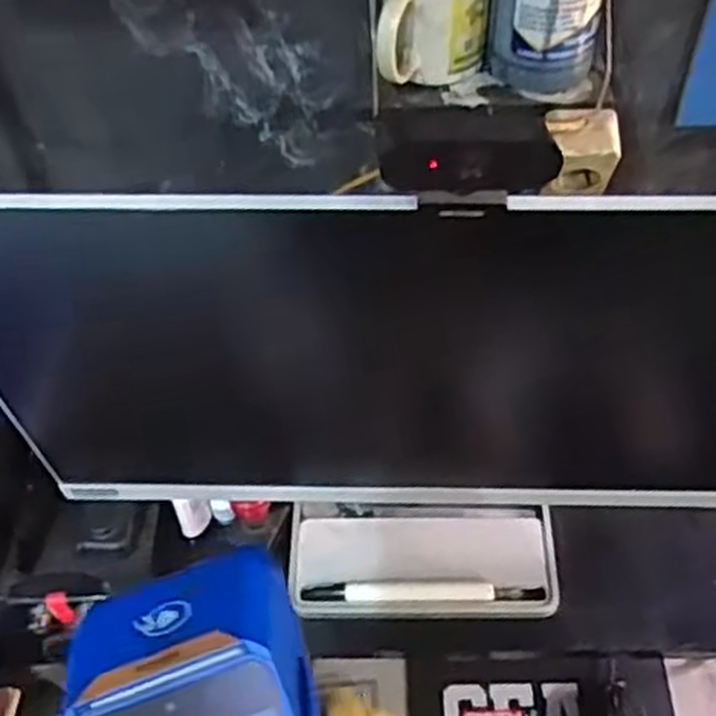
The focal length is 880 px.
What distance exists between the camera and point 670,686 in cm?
79.9

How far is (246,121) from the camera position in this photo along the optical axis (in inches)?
31.86

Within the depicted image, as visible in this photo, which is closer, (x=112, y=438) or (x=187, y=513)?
(x=187, y=513)

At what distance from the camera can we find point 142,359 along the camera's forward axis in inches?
33.78

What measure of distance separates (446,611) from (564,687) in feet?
0.58

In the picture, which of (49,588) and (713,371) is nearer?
(49,588)

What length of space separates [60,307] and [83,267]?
0.04m

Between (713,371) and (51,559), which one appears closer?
(51,559)

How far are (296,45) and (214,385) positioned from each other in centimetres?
33.6

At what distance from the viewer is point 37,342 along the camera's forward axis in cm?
81.9

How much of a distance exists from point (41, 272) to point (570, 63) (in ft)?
1.64

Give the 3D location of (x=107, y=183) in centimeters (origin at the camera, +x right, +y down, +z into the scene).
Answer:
(-24.8, -17.3, 87.2)

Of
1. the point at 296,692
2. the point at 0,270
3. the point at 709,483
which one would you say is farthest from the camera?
the point at 709,483

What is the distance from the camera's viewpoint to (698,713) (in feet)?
2.56

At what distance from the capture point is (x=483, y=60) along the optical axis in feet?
2.25

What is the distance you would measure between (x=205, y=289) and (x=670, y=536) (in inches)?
19.01

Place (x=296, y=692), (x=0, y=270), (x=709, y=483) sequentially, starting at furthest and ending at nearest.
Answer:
(x=709, y=483) → (x=0, y=270) → (x=296, y=692)

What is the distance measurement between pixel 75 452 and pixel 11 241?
203 millimetres

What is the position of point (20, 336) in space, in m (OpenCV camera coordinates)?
(-0.309, -0.020, 0.811)

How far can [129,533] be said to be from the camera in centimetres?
72.6

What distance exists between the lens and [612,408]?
3.028ft

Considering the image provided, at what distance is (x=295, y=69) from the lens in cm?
76.8

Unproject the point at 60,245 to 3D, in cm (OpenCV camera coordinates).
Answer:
(-27.5, -10.5, 81.6)
